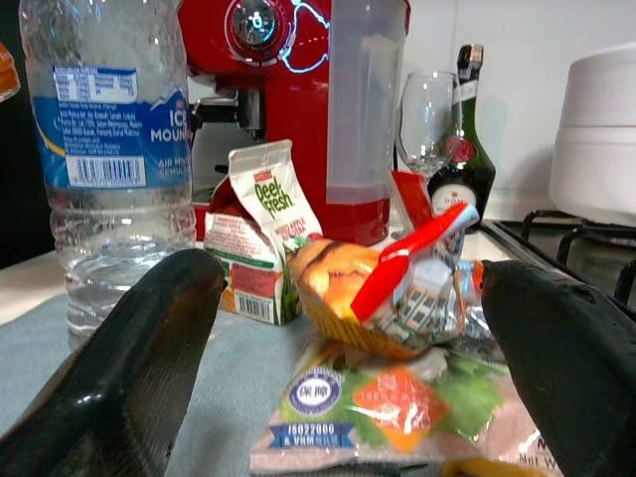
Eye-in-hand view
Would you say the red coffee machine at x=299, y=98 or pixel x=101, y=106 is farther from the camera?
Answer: the red coffee machine at x=299, y=98
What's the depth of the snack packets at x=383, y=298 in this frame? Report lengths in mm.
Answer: 131 millimeters
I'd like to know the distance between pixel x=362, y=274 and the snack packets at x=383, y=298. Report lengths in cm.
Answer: 1.7 centimeters
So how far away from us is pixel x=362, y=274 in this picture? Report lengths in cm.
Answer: 14.6 centimeters
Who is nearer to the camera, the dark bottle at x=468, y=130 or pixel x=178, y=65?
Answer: pixel x=178, y=65
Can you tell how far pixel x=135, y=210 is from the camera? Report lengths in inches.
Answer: 6.3 inches
